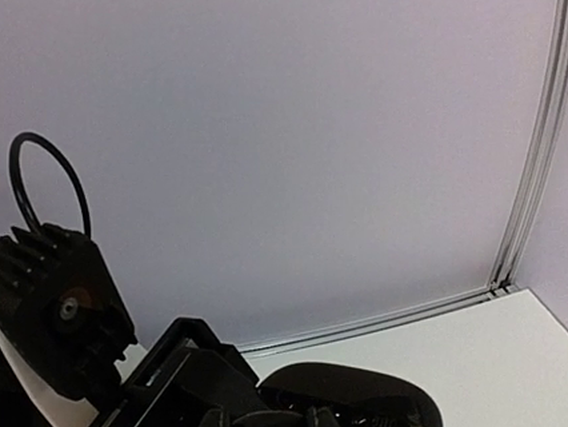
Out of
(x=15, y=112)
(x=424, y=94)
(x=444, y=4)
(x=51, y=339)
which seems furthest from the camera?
(x=424, y=94)

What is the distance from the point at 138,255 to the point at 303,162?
234 millimetres

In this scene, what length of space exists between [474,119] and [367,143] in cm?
17.0

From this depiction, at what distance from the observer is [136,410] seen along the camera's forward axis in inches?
5.89

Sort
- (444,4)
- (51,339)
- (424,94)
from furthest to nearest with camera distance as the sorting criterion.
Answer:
(424,94) > (444,4) > (51,339)

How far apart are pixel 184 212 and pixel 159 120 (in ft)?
0.393

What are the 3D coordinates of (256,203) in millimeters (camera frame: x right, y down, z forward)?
(-33, -12, 556)

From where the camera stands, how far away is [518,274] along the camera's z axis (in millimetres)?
750

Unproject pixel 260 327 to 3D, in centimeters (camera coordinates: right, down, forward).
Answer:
(-3.4, 17.1, 67.1)

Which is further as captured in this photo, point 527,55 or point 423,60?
point 527,55

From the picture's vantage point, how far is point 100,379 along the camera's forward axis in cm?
13.7

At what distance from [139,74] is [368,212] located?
13.75 inches

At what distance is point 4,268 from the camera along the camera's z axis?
0.349ft

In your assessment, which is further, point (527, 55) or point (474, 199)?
point (474, 199)

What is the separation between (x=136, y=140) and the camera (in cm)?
47.1

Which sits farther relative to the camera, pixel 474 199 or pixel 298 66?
pixel 474 199

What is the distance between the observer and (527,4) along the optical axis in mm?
518

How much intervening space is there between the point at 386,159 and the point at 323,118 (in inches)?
4.40

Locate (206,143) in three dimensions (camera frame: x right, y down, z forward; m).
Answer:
(-0.086, -0.078, 0.496)

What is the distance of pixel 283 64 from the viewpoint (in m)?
0.474

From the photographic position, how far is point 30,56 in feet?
1.274

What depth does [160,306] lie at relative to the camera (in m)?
0.596

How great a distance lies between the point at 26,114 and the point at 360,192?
418mm
